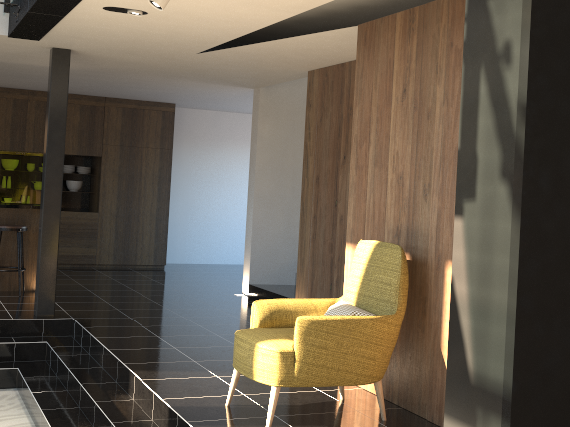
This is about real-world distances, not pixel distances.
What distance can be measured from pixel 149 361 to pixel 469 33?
19.2 ft

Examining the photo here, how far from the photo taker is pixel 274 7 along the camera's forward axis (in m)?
6.23

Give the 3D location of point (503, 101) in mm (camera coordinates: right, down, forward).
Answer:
(356, -183, 1418)

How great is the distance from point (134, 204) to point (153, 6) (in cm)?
840

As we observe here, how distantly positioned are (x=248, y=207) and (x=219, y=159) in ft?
13.9

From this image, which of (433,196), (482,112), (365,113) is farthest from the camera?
(365,113)

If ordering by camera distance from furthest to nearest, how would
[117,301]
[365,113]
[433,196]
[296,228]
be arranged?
[296,228] → [117,301] → [365,113] → [433,196]

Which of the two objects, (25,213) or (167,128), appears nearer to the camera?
(25,213)

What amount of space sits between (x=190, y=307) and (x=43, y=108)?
16.7ft

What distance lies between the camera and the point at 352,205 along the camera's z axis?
666 centimetres

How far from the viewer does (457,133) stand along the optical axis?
538 centimetres

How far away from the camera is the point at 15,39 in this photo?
8.52 metres

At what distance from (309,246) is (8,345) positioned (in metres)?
3.09

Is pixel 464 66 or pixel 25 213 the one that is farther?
pixel 25 213

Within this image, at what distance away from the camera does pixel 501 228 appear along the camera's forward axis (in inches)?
55.6

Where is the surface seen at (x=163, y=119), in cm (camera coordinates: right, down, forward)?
(-196, -152, 1435)

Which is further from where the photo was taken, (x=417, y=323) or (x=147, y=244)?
(x=147, y=244)

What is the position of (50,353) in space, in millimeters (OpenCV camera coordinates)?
(-2169, 1296, 8369)

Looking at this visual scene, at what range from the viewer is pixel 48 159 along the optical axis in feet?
29.3

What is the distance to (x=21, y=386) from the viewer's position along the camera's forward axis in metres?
7.94

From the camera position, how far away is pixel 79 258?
45.7 ft

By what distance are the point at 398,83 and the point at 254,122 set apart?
18.3 feet

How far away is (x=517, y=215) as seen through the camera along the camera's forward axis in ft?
4.55
